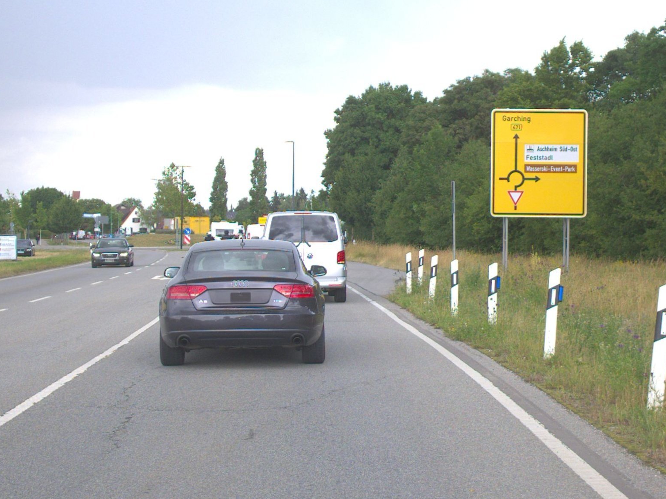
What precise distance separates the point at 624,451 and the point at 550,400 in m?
2.98

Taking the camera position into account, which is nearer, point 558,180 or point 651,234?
point 558,180

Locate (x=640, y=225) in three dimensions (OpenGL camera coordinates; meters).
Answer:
(10.55, 0.83, -50.58)

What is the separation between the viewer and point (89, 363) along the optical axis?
1688 centimetres

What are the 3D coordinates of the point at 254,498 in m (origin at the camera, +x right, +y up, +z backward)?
(-0.45, -1.40, -8.38)

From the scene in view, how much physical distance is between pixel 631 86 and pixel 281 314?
2593 inches

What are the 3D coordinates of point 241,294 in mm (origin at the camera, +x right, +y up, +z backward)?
(-949, -460, -15321)

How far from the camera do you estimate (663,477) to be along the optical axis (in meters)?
9.03

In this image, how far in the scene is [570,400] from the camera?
12.9 meters

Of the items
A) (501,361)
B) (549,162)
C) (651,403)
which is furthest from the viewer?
(549,162)

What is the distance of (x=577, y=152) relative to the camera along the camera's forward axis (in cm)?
4029

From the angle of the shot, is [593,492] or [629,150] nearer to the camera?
[593,492]

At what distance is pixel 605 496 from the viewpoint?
27.6 feet

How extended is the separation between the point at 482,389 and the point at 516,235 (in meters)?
57.7

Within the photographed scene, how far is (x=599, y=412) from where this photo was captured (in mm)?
11910

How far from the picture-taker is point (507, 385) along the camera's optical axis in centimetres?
1422

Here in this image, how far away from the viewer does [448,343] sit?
64.4ft

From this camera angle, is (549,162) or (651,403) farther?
(549,162)

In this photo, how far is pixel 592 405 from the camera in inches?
494

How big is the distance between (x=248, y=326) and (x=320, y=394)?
212 centimetres

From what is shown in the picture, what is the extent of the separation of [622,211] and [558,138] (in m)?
11.8

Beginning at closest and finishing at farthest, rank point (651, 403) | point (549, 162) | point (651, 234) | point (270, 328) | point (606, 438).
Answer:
point (606, 438) → point (651, 403) → point (270, 328) → point (549, 162) → point (651, 234)

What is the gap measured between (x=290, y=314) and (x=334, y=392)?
5.99ft
